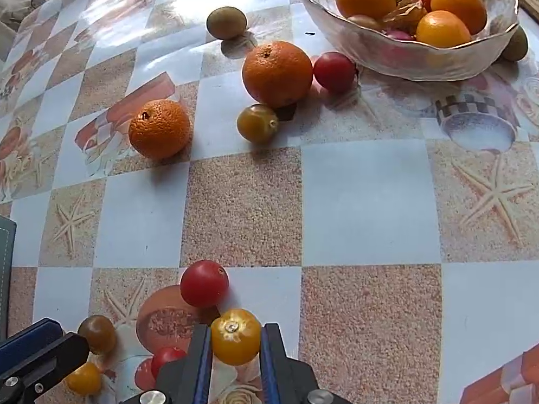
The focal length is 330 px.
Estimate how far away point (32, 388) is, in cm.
12.4
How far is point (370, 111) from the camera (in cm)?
15.6
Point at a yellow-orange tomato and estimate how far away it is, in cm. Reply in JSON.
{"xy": [83, 382], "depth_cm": 16.9}
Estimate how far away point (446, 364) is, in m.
0.118
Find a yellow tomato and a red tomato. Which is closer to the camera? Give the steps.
Yellow tomato: at (234, 330), depth ≈ 11.6 cm
Red tomato: at (204, 283), depth ≈ 15.1 cm
Compare the depths: 11.6 < 15.1
Answer: yellow tomato
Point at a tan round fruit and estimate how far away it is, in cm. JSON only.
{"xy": [225, 21], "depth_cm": 18.6}
